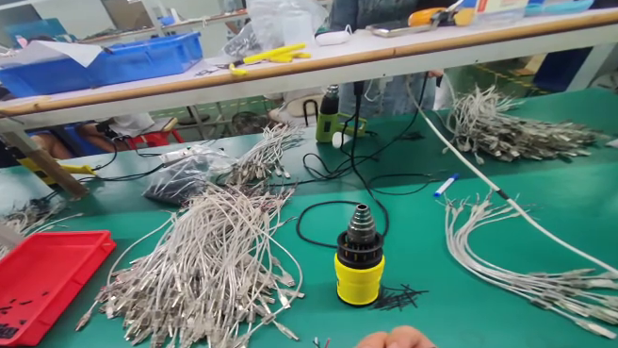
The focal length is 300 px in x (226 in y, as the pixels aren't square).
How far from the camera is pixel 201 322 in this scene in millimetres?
443

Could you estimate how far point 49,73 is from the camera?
543 mm

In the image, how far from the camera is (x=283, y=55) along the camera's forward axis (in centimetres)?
54.8

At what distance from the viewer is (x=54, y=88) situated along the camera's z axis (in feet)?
1.831

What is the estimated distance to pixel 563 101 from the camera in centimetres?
131.4

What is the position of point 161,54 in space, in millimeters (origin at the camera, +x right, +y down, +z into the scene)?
(-255, -257, 562)

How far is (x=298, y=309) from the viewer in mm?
499

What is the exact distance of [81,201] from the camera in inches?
38.42

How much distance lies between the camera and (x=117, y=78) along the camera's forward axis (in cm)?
57.2

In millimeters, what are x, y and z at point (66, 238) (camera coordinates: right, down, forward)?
(-654, 225, 704)

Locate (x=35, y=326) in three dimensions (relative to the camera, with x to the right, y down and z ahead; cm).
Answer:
(-53.6, 38.7, 44.8)

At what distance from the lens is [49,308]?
487 millimetres
